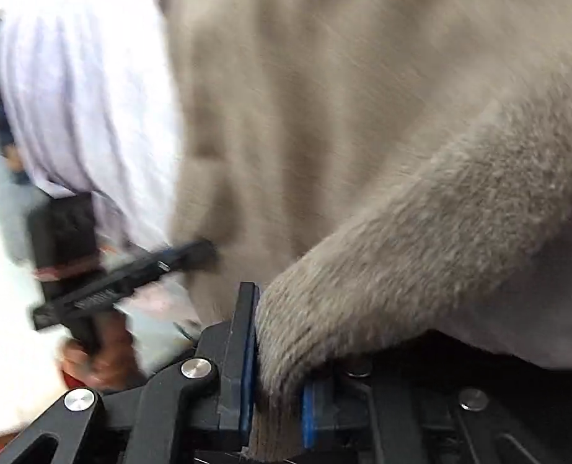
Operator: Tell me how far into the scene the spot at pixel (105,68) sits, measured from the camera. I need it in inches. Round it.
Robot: around 28 inches
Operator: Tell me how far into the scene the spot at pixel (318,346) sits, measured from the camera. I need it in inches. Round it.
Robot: around 3 inches
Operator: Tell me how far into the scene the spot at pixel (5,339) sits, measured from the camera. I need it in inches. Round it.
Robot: around 49 inches
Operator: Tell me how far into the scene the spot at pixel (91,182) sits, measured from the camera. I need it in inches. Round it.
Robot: around 39 inches
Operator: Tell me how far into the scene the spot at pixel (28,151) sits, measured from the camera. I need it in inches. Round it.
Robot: around 38 inches
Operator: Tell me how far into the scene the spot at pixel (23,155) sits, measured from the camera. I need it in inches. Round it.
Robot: around 38 inches
